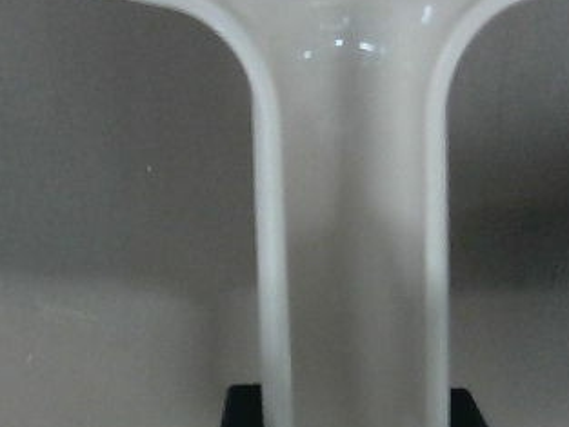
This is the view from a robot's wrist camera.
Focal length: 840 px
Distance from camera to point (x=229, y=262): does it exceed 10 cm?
Yes.
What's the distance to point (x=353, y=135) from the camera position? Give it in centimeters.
14.9 cm.
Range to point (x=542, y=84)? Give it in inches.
8.1 in.
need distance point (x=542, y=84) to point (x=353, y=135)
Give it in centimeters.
7.8 cm.
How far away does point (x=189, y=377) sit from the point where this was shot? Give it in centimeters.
21.5 cm.
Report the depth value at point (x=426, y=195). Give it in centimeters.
14.6 cm.
